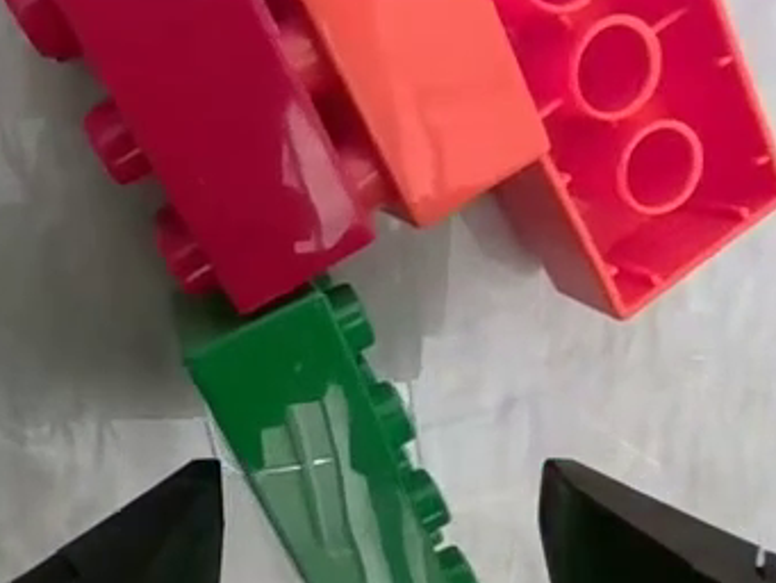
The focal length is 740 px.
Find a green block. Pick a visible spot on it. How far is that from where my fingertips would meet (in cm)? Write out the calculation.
Where the fingertips would meet: at (375, 502), depth ≈ 10.9 cm
Green block: at (315, 424), depth ≈ 9.8 cm
Forward = object depth - fingertip depth = 9.8 - 10.9 = -1.1 cm
Right of the fingertips ≈ -0.9 cm
Down from the fingertips ≈ -1.2 cm
Straight-line distance = √(forward² + right² + down²) = √((-1.1)² + (-0.9)² + (-1.2)²) = 1.9 cm
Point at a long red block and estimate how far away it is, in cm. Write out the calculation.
Location: (208, 121)
Opposite edges: (103, 158), (308, 34)
Apparent span = √((308 - 103)² + (158 - 34)²) = 240 px
Real span ≈ 2.7 cm
Distance = focal length · real span / apparent span = 740 · 2.7 / 240 = 8.3 cm
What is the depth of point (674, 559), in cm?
7.5
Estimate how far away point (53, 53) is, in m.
0.08
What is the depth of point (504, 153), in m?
0.09
